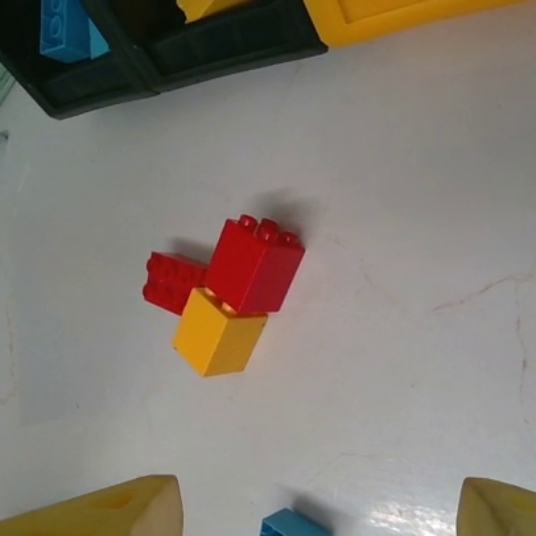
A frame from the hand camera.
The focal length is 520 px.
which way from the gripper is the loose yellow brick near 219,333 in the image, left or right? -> left
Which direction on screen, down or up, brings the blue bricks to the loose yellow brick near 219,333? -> down
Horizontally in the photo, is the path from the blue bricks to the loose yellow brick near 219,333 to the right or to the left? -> right
